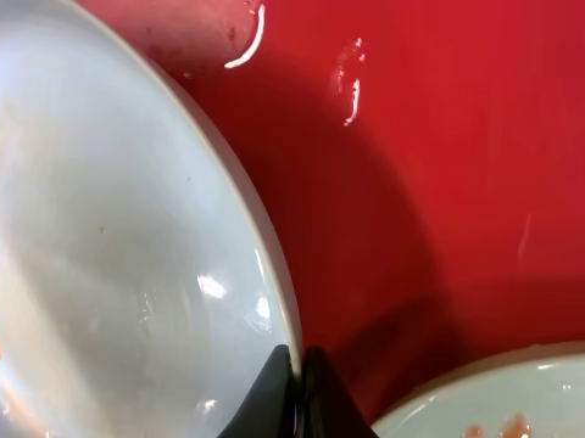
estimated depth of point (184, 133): 91 millimeters
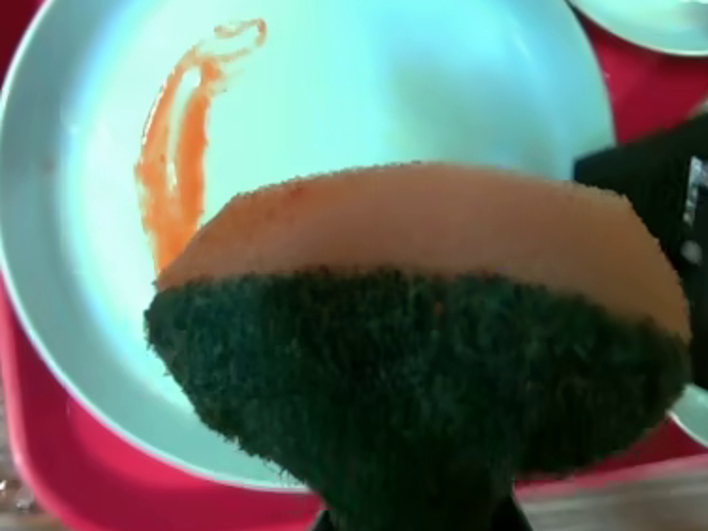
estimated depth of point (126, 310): 195 millimeters
